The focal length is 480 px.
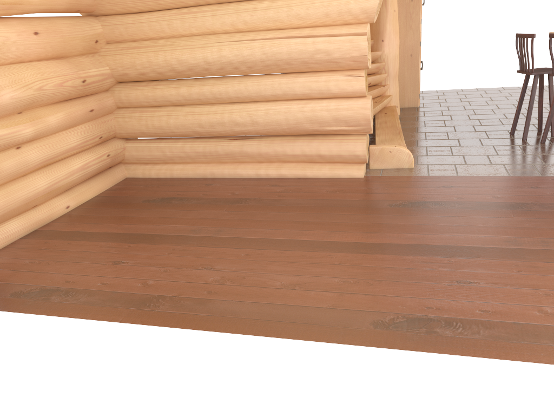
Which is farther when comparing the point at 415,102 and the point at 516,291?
the point at 415,102

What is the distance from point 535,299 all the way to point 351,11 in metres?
3.35

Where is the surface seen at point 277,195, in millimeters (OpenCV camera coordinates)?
(3, -136, 5123)

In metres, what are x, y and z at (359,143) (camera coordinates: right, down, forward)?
(0.92, -0.72, 5.36)

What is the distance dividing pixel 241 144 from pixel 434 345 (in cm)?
370

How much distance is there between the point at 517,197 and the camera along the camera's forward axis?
14.8 feet

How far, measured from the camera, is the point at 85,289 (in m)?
3.56

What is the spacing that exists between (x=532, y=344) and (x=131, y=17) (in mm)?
5245

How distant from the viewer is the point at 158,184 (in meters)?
5.82

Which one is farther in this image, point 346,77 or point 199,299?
point 346,77

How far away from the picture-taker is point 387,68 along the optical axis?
26.5 ft

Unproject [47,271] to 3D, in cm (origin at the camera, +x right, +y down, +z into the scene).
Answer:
(-186, 51, 389)

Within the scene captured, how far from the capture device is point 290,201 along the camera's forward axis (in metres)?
4.92

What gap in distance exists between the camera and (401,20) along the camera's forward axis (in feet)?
28.0

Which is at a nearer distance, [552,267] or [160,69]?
[552,267]

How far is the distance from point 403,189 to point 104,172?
3592 millimetres

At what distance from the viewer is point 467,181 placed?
16.5 ft

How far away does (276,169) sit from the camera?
5670 millimetres

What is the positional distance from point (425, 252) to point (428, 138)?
11.6ft

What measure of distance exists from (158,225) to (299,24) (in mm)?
2600

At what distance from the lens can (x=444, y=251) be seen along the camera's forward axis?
364 cm

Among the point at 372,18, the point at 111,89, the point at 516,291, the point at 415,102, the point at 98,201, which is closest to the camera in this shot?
the point at 516,291

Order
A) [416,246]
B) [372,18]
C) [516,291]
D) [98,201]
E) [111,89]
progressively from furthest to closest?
[111,89] > [98,201] > [372,18] > [416,246] > [516,291]
